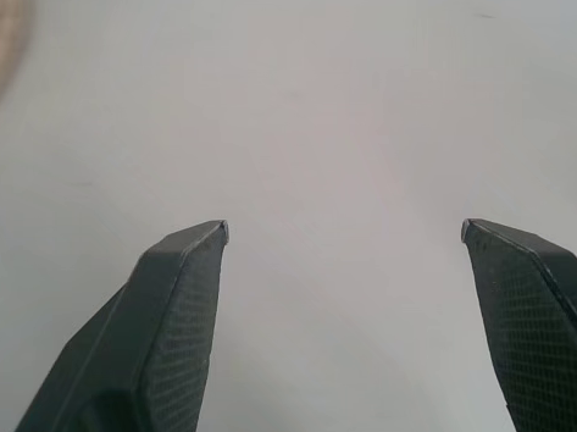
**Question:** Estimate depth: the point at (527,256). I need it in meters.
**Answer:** Approximately 0.072 meters.

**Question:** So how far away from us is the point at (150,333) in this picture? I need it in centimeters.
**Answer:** I'd estimate 6.4 centimeters.

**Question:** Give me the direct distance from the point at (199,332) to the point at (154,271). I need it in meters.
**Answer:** That's roughly 0.016 meters.

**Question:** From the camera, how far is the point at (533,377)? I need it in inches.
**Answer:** 2.8 inches, roughly.

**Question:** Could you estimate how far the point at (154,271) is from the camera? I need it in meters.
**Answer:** It's 0.073 meters away.

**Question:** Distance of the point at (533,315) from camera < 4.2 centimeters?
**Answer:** no

